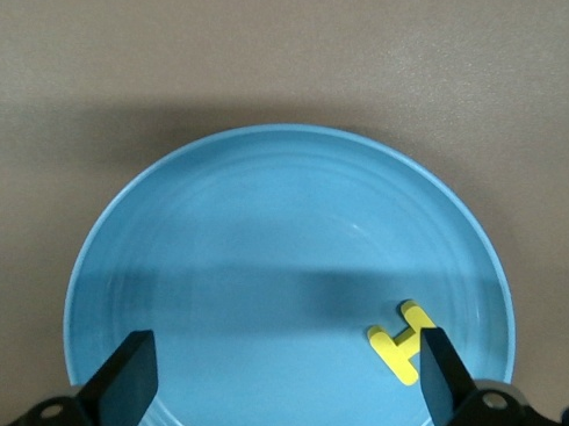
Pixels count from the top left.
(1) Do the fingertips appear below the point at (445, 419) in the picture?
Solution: no
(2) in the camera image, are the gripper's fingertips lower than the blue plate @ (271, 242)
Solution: yes
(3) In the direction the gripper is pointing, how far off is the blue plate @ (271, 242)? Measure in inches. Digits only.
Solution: 2.0
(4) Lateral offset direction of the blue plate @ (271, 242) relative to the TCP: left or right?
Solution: left
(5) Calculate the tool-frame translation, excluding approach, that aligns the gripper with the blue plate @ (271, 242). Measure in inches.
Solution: left: 0.4, up: 0.8
